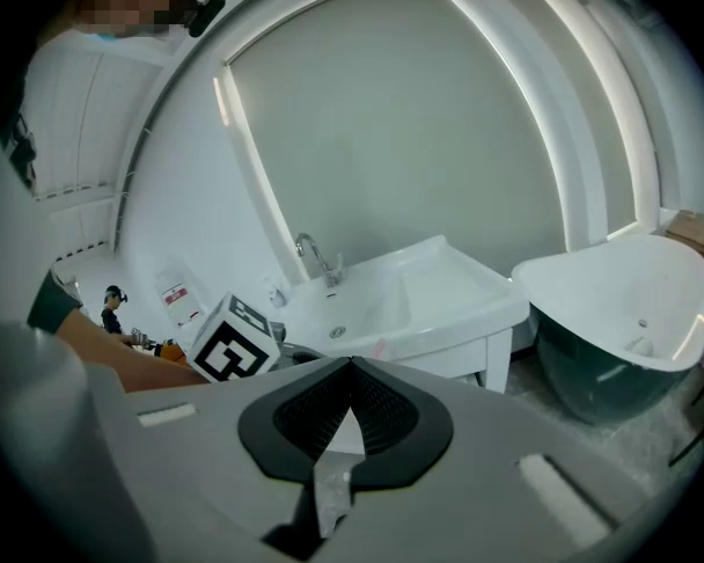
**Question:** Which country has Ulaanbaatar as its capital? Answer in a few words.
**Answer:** Mongolia

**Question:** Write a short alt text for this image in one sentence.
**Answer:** Fisheye view from a gripper facing a white sink, with a green and white bathtub to the right.

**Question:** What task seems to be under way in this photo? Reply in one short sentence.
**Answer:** Someone seems to be using a hand-held gripper at a bathroom sink, perhaps to clean it or handle something there.

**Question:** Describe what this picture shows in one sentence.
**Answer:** A wide-angle view over a gripper shows a white sink with a curved metal faucet, a dark green tub with a white interior, a cube with black and white markers near an arm, and a person in the background.

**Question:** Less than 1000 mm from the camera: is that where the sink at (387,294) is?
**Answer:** yes

